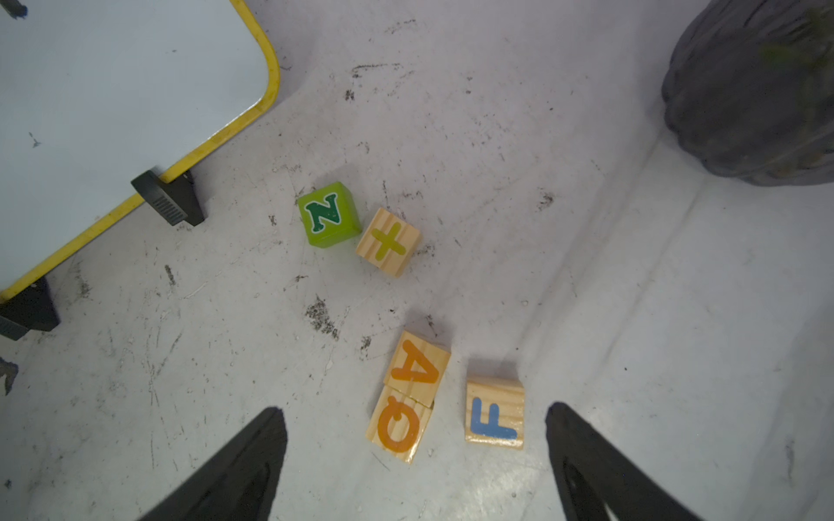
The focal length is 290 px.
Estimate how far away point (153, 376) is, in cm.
20.1
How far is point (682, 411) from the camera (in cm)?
15.5
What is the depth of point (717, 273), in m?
0.160
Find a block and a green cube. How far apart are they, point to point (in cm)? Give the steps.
Block: at (493, 395), depth ~ 15.6 cm
Green cube: at (328, 210), depth ~ 17.5 cm
Difference across the image ~ 13.3 cm
Depth difference = 17.5 - 15.6 = 1.9 cm
Distance = sqrt(difference across the image**2 + depth difference**2) = sqrt(13.3**2 + 1.9**2) = 13.4 cm
